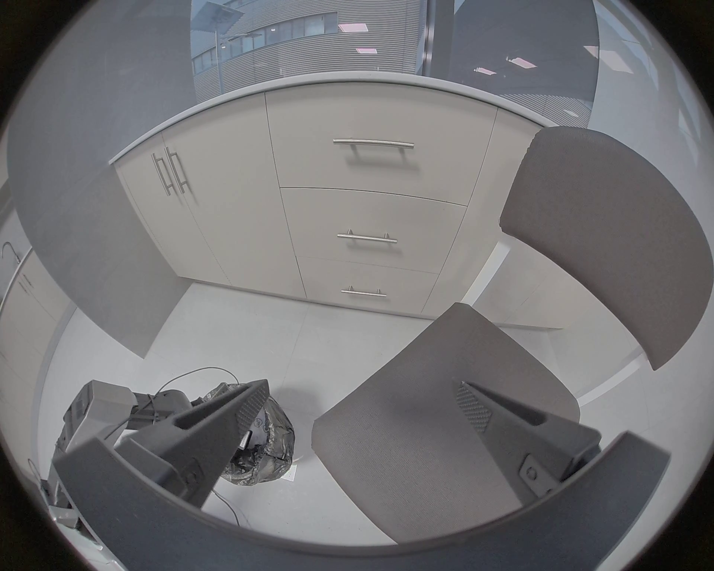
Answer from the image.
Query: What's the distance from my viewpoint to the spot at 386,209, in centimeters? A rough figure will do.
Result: About 43 cm.
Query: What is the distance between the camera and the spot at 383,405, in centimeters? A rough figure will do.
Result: About 23 cm.
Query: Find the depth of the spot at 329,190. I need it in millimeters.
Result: About 414 mm.
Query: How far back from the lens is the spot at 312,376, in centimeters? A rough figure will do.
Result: About 67 cm.
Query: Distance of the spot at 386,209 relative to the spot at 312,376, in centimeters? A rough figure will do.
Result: About 61 cm.
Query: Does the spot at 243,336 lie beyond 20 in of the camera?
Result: Yep.
